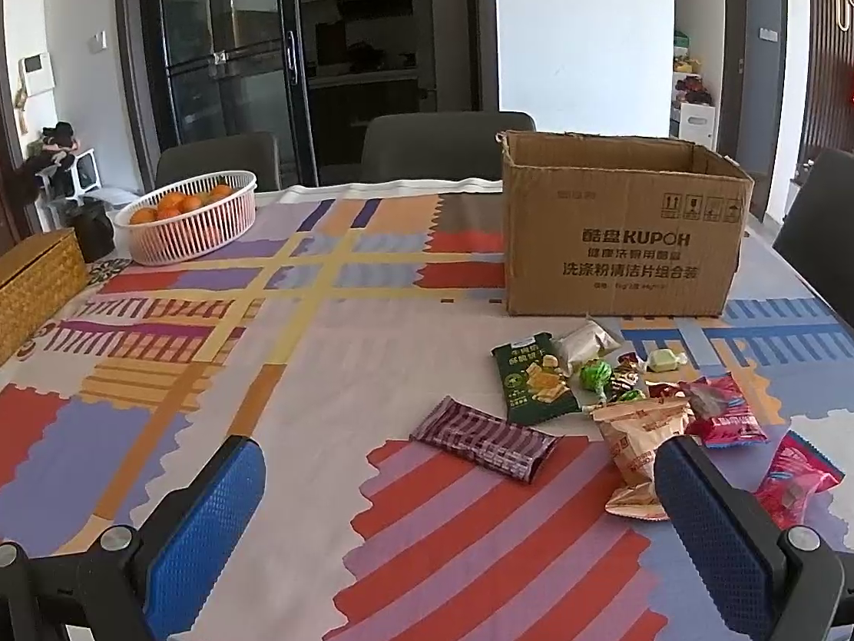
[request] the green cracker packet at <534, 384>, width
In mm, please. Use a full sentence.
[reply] For the green cracker packet at <534, 384>, the width is 47mm.
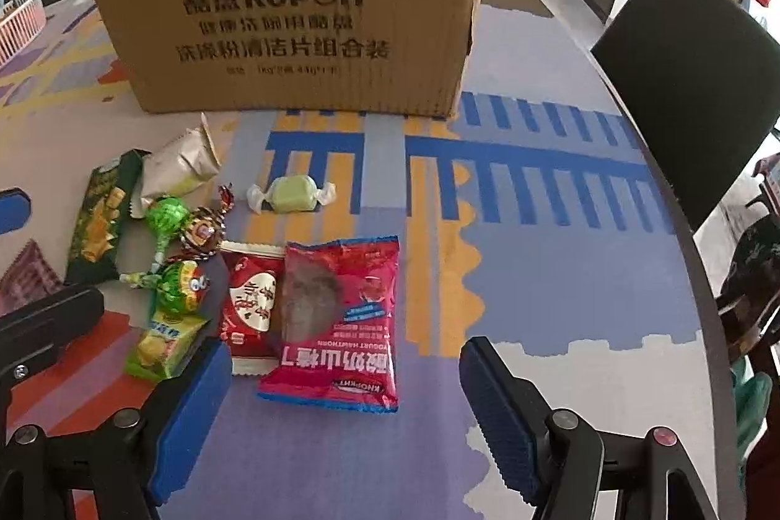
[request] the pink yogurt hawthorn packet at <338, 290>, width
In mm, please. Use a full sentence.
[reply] For the pink yogurt hawthorn packet at <338, 290>, the width is 47mm.
